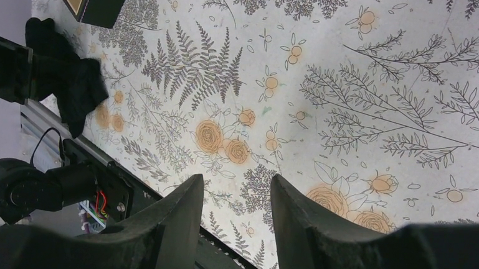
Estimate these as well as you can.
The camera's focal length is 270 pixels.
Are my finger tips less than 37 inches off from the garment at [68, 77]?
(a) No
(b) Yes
b
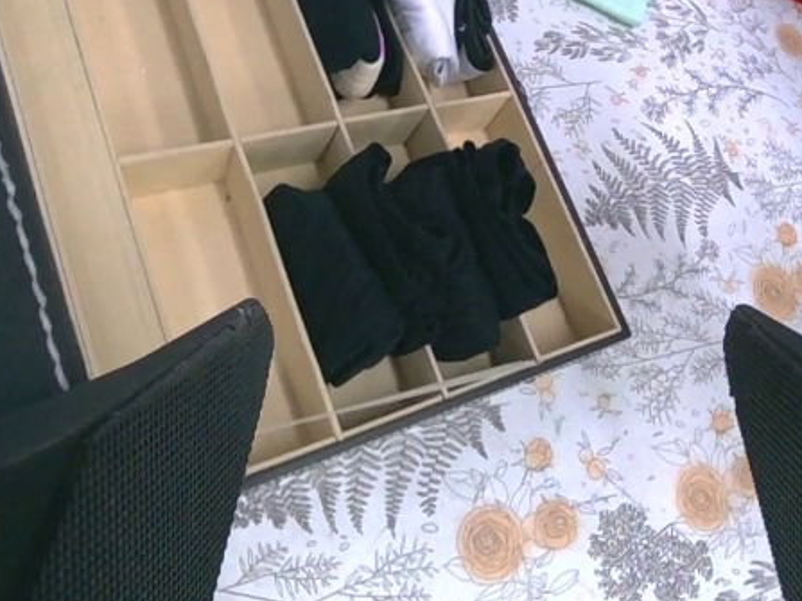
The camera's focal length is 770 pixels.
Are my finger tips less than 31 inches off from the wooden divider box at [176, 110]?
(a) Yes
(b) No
a
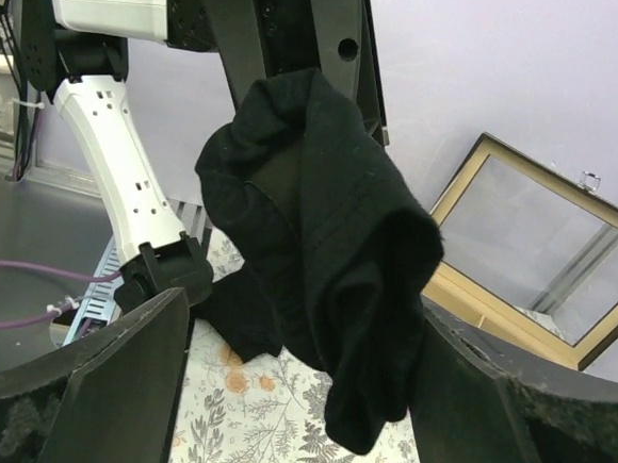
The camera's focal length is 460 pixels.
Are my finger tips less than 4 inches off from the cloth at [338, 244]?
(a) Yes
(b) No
a
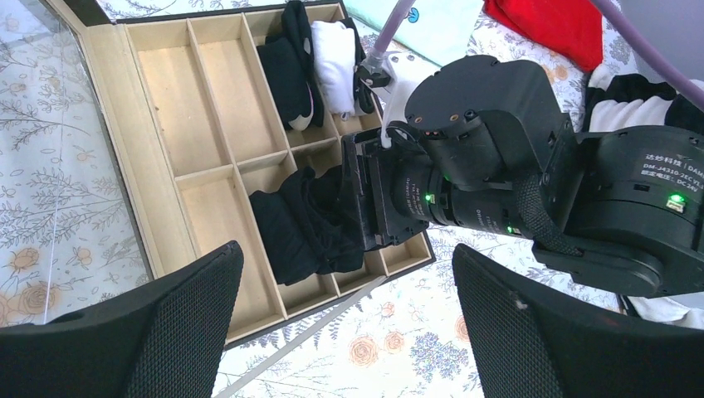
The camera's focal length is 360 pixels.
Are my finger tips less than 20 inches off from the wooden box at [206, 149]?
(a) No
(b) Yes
b
